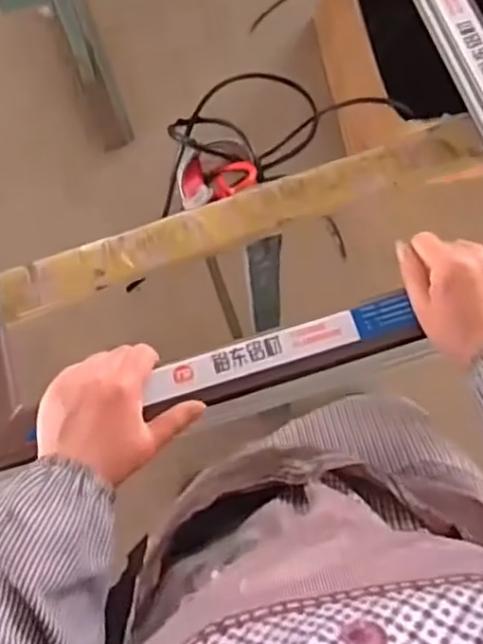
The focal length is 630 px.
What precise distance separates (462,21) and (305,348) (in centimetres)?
36.3

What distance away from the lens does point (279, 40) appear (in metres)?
1.650

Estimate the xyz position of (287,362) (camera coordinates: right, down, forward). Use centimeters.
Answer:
(3.5, 2.3, 57.3)

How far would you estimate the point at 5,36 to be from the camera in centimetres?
143.5

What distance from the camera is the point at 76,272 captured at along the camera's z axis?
2.117 feet

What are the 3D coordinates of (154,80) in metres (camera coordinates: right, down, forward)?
(-0.258, -0.721, 1.730)

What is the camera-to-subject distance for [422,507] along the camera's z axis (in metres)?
0.529

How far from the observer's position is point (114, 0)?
5.270 ft

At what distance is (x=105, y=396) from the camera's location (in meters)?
0.520

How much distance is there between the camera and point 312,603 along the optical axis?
12.57 inches

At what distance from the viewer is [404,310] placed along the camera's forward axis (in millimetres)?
576

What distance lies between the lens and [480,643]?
0.287 metres

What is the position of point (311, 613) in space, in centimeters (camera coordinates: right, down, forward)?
(2.5, 11.2, 31.3)
